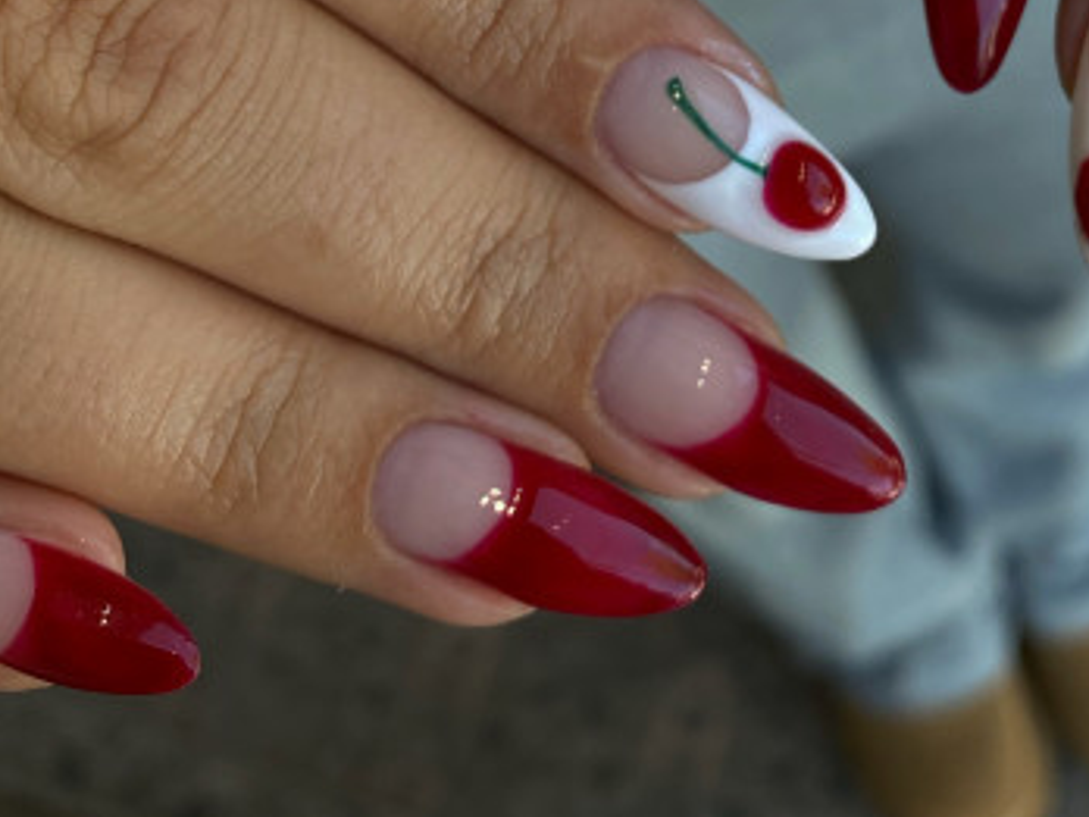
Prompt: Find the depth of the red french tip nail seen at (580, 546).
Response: 23.0cm

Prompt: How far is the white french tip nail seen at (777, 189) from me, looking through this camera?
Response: 22.8cm

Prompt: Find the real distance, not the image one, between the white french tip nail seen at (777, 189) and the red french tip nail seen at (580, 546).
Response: 3.4cm

